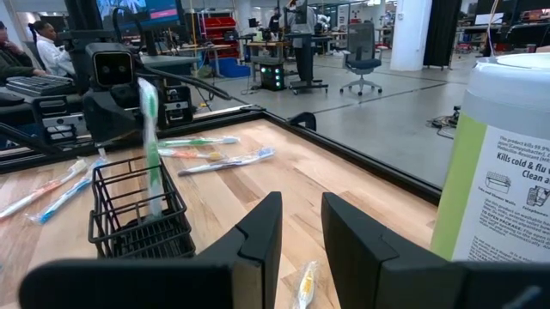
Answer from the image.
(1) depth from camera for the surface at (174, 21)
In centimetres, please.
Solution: 94.6 cm
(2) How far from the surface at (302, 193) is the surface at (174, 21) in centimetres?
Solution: 82.0 cm
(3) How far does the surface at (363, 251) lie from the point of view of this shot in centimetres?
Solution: 6.4 cm
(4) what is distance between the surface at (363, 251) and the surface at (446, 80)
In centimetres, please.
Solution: 632.5 cm
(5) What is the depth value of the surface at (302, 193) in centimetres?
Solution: 44.0 cm
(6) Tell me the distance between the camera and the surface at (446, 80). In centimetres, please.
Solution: 528.3 cm
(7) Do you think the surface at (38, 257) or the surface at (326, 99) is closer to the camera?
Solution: The surface at (38, 257)
